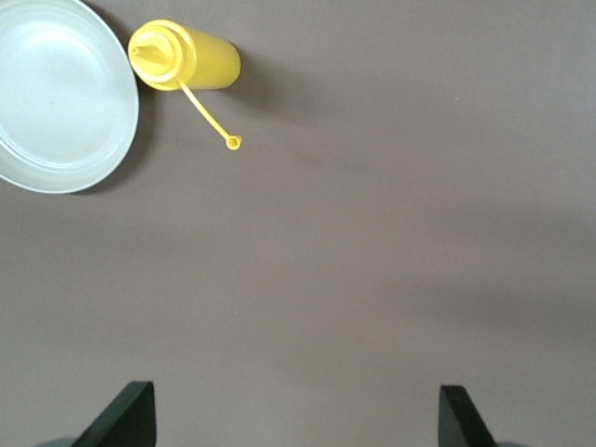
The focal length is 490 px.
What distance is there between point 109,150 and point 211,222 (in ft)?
0.410

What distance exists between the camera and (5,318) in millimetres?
598

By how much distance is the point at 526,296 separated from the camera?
0.497 metres

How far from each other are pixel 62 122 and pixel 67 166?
0.045 metres

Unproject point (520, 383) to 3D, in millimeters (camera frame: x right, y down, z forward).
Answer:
(249, 180, 527)

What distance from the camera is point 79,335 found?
0.591 metres

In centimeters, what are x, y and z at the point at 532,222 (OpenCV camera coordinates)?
(23.7, -0.1, 47.3)

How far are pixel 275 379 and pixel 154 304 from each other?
163 mm

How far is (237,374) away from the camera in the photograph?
0.576m

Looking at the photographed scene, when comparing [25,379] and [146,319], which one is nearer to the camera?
[146,319]

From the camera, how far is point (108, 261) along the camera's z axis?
557mm

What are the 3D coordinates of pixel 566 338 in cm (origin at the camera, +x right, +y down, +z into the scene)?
(29.0, 12.5, 50.4)

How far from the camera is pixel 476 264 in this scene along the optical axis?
19.46 inches

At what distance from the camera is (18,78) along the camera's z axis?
503 millimetres

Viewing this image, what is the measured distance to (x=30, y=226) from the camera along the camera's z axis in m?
0.558

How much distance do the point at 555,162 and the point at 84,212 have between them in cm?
49.2

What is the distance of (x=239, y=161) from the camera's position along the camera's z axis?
50.1 cm

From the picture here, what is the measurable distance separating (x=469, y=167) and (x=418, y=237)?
88mm

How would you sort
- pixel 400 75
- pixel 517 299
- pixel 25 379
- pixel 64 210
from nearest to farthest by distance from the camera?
pixel 400 75
pixel 517 299
pixel 64 210
pixel 25 379

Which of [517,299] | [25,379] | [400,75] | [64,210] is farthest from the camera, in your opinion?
[25,379]

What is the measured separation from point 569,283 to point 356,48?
1.058ft

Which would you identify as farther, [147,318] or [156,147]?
[147,318]

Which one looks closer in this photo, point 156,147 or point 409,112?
point 409,112
